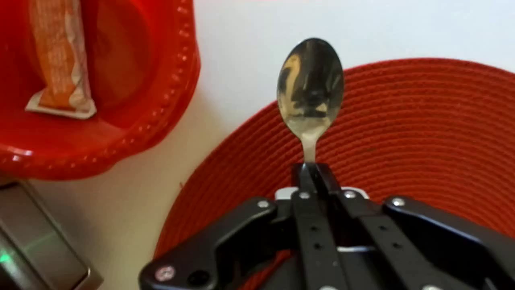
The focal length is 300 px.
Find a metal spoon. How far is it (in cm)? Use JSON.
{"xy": [310, 86], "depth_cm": 15.6}
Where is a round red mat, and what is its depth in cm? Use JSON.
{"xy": [410, 145], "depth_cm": 19.7}
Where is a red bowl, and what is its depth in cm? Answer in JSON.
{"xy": [171, 93], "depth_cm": 14.4}
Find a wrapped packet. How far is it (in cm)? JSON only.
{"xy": [60, 60], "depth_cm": 17.2}
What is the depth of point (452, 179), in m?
0.201
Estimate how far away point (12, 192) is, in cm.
15.1
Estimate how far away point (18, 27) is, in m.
0.174
